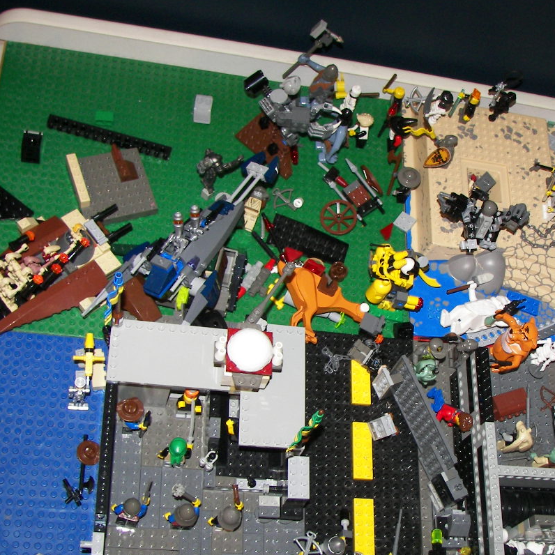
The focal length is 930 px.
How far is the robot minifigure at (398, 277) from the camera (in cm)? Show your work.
Opposite edges: (368, 286), (440, 286)
Physical size ~ 6.5 cm
Size in pixels = 440 - 368 = 72 px
Distance from the camera = focal length * physical size / size in pixels = 930 * 6.5 / 72 = 84.0 cm
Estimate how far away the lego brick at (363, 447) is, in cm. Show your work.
Opposite edges: (362, 422), (362, 480)
Physical size ~ 4.9 cm
Size in pixels = 480 - 422 = 58 px
Distance from the camera = focal length * physical size / size in pixels = 930 * 4.9 / 58 = 78.6 cm
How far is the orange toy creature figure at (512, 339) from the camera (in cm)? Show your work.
Opposite edges: (512, 301), (511, 371)
Physical size ~ 6.1 cm
Size in pixels = sqrt((512 - 511)**2 + (371 - 301)**2) = 70 px
Distance from the camera = focal length * physical size / size in pixels = 930 * 6.1 / 70 = 81.0 cm
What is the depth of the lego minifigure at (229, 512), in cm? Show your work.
Opposite edges: (236, 484), (209, 524)
Physical size ~ 3.6 cm
Size in pixels = sqrt((236 - 209)**2 + (524 - 484)**2) = 48 px
Distance from the camera = focal length * physical size / size in pixels = 930 * 3.6 / 48 = 69.8 cm
